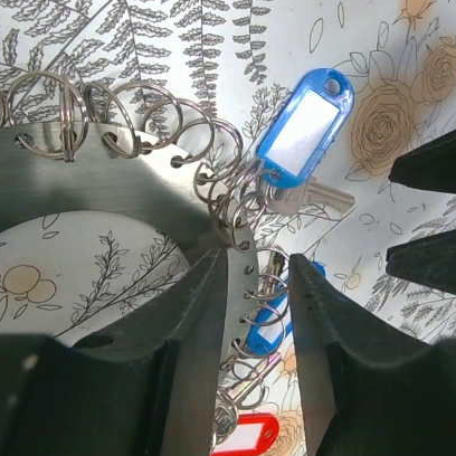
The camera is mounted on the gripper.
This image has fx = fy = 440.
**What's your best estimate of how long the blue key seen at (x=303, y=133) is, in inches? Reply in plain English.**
Judging from the image, the blue key seen at (x=303, y=133) is about 2 inches long.

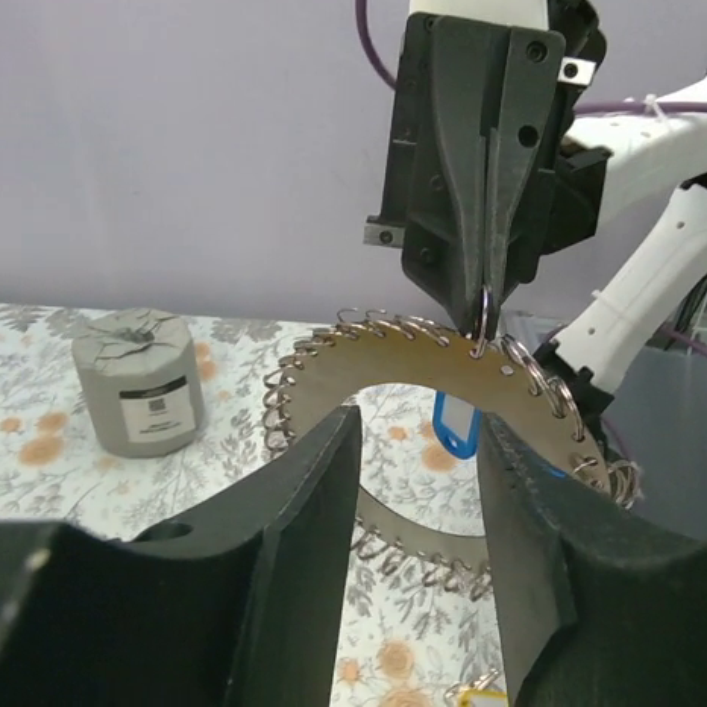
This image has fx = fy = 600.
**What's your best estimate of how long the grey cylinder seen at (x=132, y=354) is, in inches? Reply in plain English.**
Judging from the image, the grey cylinder seen at (x=132, y=354) is about 6 inches long.

